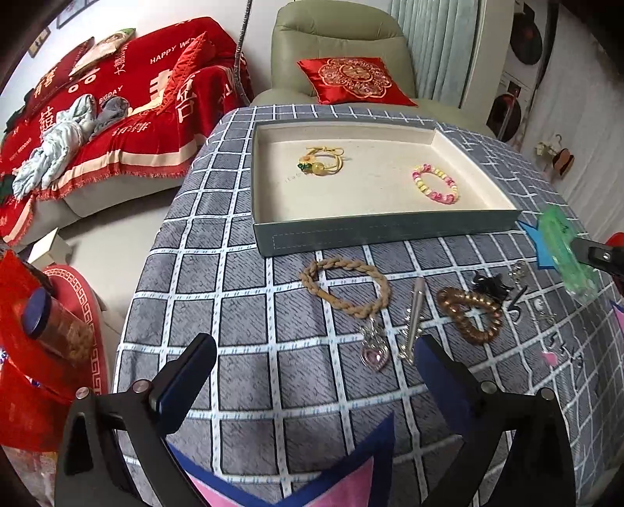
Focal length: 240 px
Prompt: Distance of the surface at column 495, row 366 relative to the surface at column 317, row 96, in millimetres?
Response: That's roughly 1106 mm.

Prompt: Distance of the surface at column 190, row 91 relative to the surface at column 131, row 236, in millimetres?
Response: That's roughly 743 mm.

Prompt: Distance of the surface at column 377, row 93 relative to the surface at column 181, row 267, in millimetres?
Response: That's roughly 963 mm.

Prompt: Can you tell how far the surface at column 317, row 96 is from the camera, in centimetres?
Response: 86.5 cm or so.

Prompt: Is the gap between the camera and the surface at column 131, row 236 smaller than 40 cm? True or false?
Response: False.

